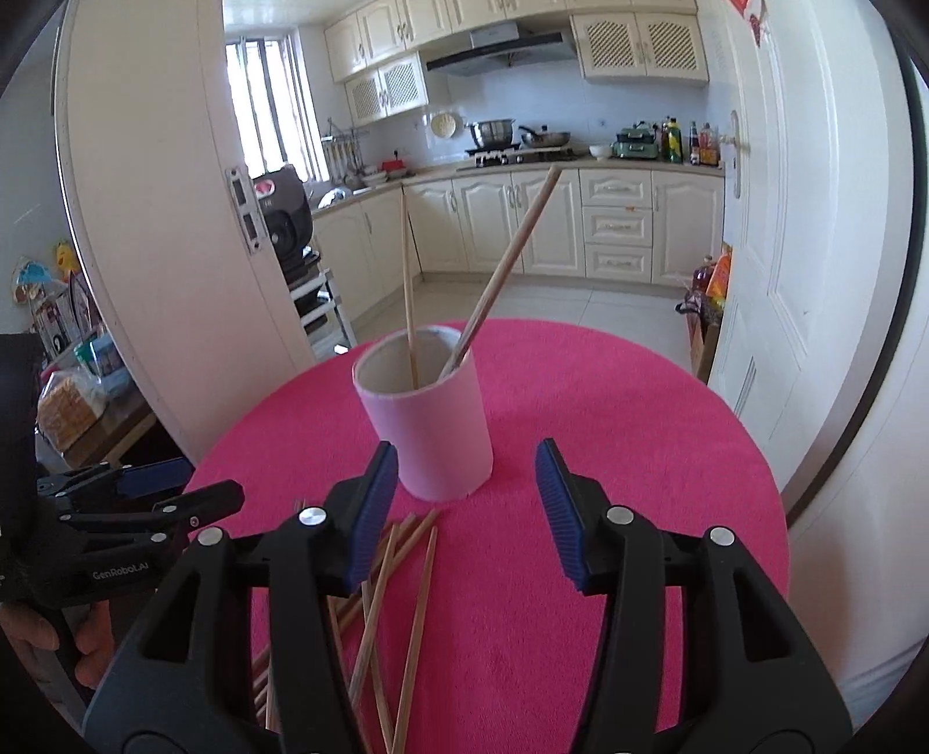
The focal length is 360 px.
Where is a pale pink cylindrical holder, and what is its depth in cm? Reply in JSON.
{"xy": [436, 425], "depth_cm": 21.1}
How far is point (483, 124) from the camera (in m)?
1.928
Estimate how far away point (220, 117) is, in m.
0.335
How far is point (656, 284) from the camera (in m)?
1.819
